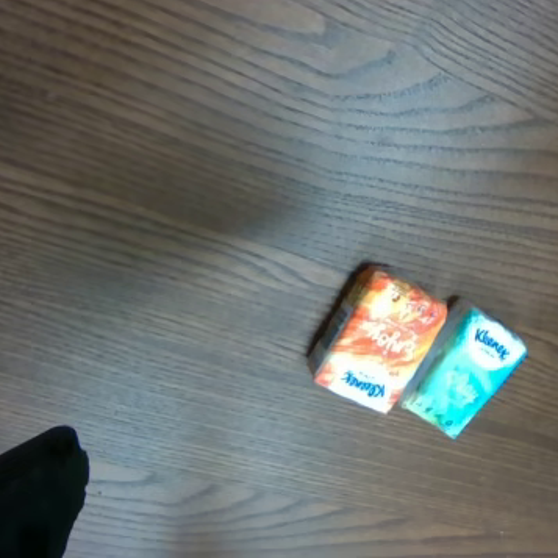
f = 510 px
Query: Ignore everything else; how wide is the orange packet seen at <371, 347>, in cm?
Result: 6 centimeters.
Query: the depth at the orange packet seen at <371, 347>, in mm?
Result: 287 millimeters.
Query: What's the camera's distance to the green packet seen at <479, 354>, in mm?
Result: 299 millimeters.
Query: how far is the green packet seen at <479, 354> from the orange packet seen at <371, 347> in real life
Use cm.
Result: 7 centimeters.
